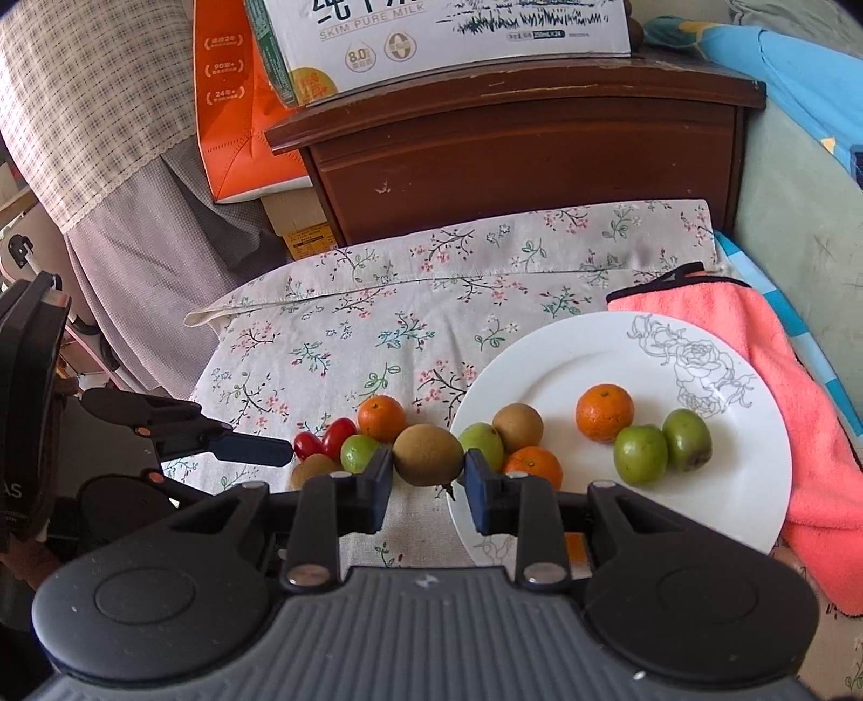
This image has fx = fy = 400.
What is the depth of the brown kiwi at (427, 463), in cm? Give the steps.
Actual size ≈ 2.2 cm
Opposite edges: (427, 424), (427, 486)
Size in the image = 486 - 424 = 62 px
Depth = focal length × actual size / size in the image = 400 × 2.2 / 62 = 14.2 cm
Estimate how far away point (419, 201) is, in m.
0.380
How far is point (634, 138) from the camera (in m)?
0.296
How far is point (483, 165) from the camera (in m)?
0.342
